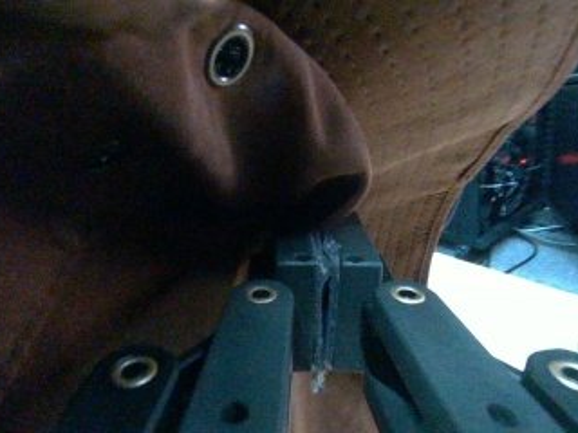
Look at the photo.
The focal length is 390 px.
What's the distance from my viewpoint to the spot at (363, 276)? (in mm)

88 millimeters.

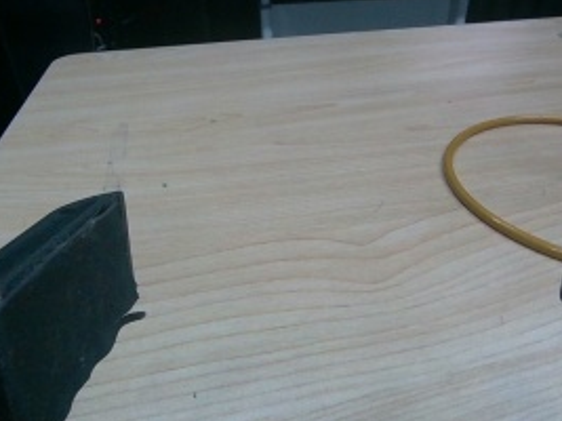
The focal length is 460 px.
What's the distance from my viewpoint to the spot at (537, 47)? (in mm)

450 millimeters.

